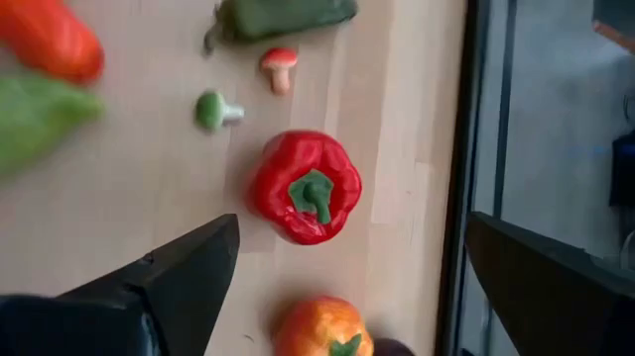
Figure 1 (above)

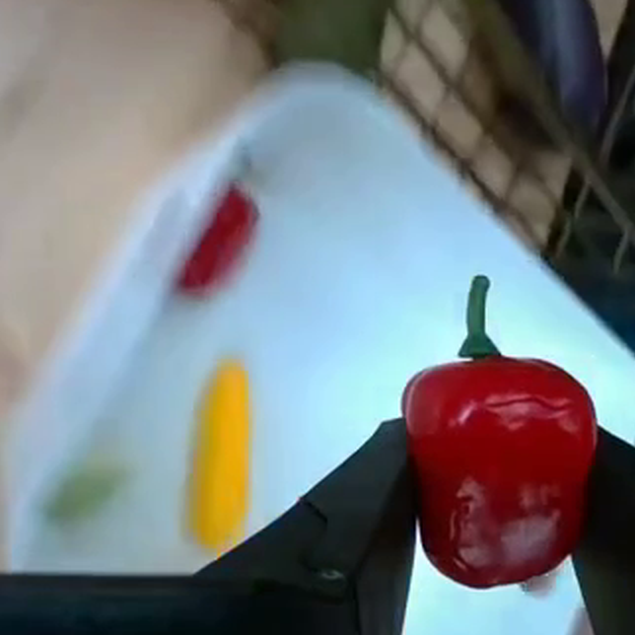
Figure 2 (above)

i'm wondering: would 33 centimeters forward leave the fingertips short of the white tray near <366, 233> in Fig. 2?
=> No.
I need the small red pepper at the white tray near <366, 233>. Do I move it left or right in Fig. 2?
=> Left.
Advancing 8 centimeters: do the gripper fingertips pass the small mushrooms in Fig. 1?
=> No.
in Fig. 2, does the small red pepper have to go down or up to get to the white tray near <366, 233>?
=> Up.
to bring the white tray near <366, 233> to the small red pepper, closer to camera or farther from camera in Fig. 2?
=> Closer.
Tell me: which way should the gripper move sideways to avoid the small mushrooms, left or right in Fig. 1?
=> Right.
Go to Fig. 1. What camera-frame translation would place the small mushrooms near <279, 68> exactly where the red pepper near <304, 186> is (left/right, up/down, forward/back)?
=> 2.2 centimeters right, 9.4 centimeters down, 5.3 centimeters back.
